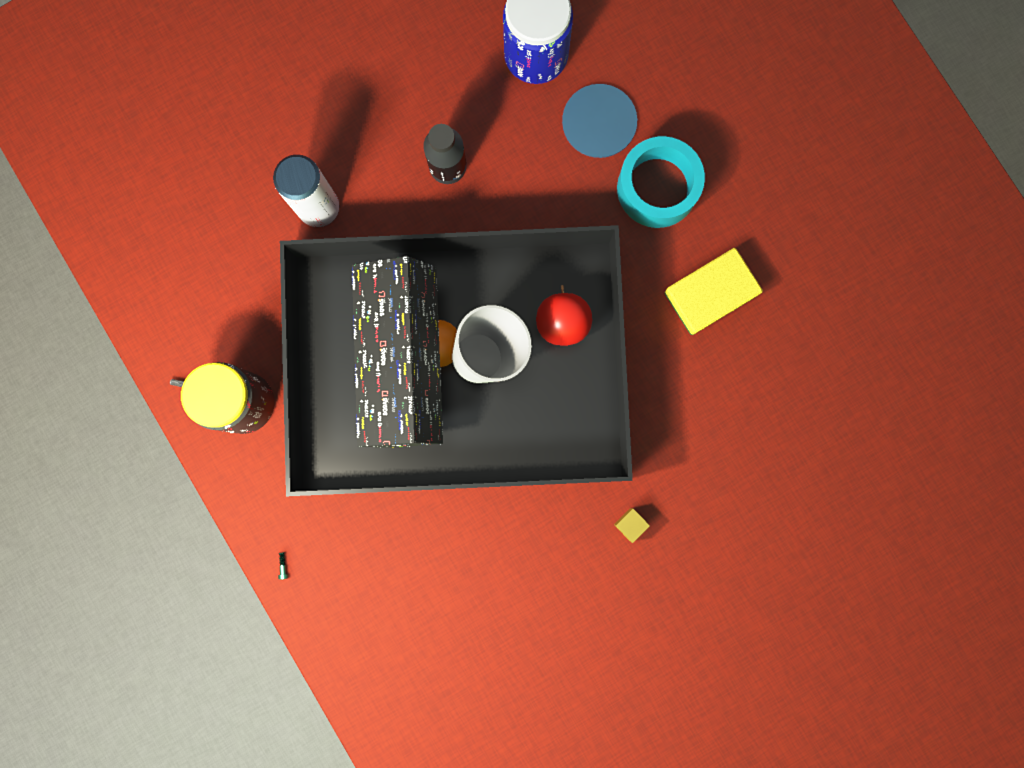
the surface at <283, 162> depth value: 115 cm
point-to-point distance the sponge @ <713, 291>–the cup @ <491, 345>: 28 cm
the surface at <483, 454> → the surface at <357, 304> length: 24 cm
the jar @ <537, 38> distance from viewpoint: 117 cm
